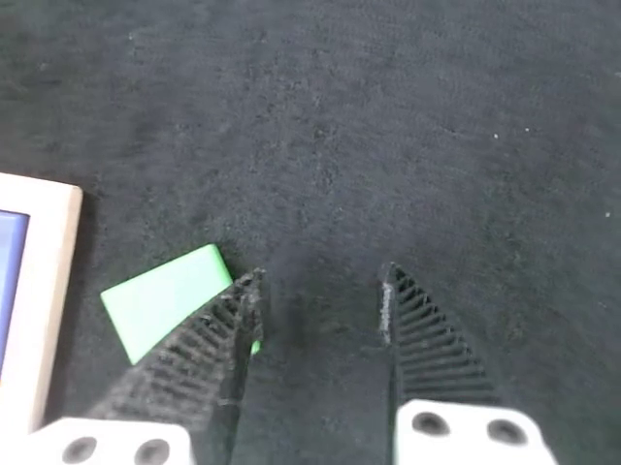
[request] does the point at (x=239, y=61) sit further than 22 centimetres away from the lens
Answer yes or no.
[reply] no
[request] From this vantage point, how far off is the point at (x=277, y=265)?
[reply] approximately 14.2 centimetres
[request] how far is it the point at (x=509, y=293) to the point at (x=236, y=172)
[reply] approximately 10.0 centimetres
[request] In this picture, how far from the camera is the point at (x=509, y=293)?
[reply] approximately 15.0 centimetres
[request] Distance between the point at (x=277, y=265) and the point at (x=239, y=61) please
[reply] approximately 6.6 centimetres
[request] Where along the depth axis is the point at (x=472, y=34), counting from the camera?
[reply] approximately 14.7 centimetres
